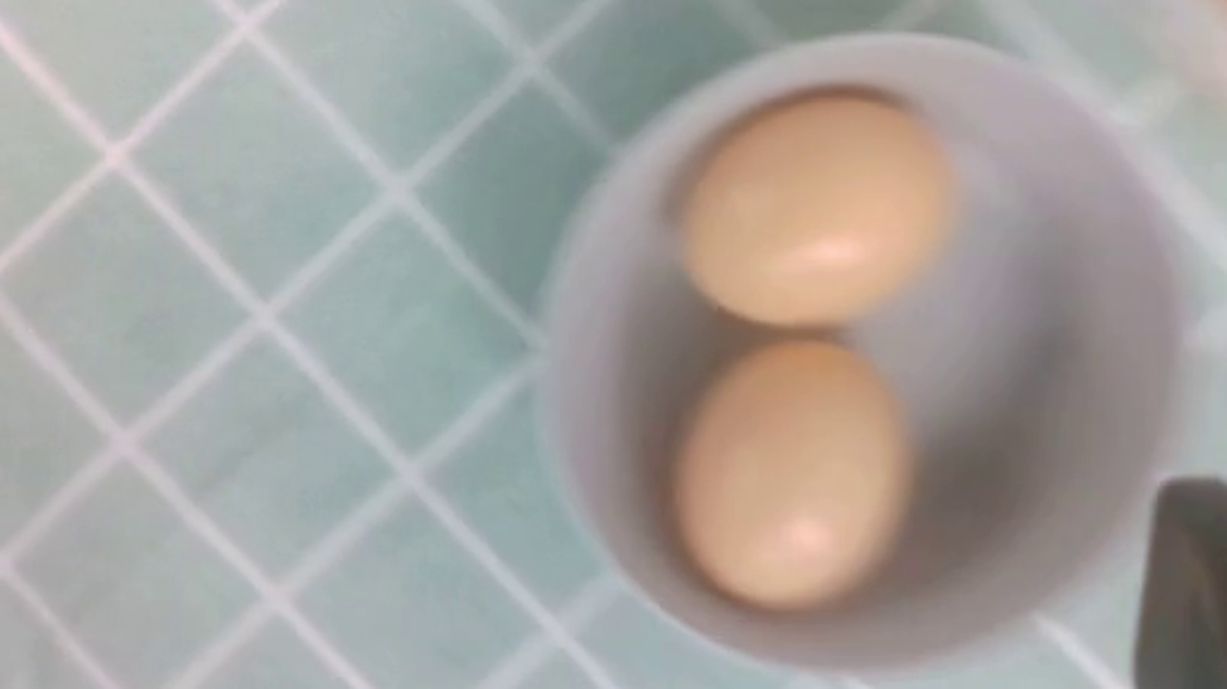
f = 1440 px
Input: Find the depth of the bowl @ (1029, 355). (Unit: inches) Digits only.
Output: 12.2
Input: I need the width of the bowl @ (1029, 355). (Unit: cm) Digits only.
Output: 12.5
